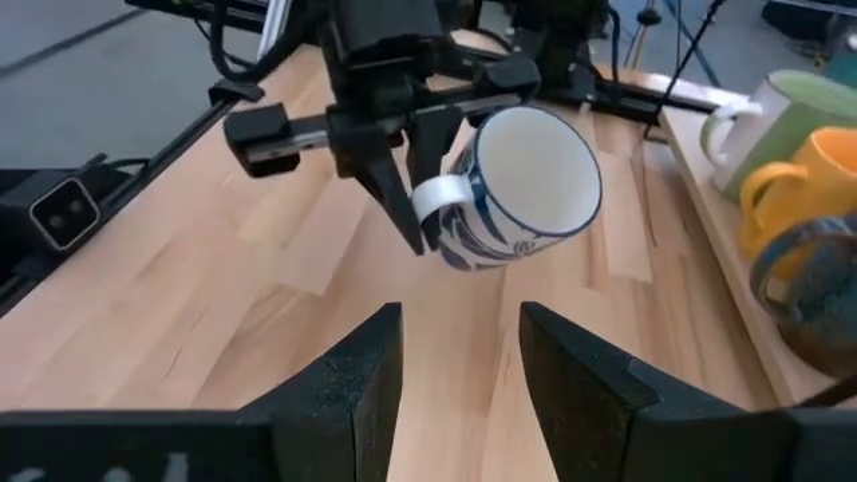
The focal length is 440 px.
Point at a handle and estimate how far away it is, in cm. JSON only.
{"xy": [447, 189], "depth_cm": 23.5}
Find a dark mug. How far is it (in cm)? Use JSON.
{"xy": [813, 312], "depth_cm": 27.8}
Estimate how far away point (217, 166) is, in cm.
42.4
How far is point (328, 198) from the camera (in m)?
0.415
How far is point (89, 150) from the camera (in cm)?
159.5
